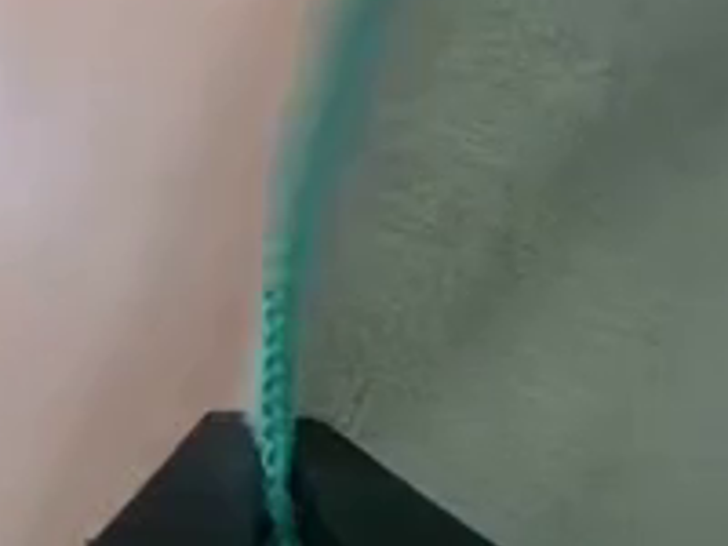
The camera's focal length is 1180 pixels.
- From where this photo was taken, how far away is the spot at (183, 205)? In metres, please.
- 0.282 m
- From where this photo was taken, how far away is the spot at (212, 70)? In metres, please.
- 0.288 m
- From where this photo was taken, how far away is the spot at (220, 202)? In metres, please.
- 0.279 m
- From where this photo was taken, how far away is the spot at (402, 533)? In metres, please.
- 0.081 m
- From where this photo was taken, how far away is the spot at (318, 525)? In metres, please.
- 0.084 m
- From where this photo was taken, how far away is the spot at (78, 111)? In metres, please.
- 0.299 m
